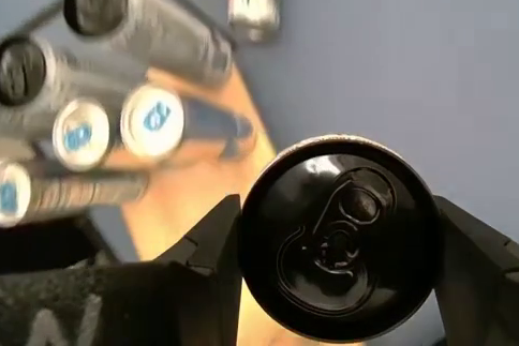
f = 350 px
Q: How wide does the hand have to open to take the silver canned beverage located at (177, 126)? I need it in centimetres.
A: The silver canned beverage located at (177, 126): about 4.6 cm.
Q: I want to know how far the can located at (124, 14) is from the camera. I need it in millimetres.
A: Approximately 225 mm.
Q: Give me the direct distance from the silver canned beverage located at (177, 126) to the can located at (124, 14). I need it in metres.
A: Just about 0.081 m.
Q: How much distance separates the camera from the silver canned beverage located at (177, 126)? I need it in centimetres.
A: Approximately 23.1 cm.
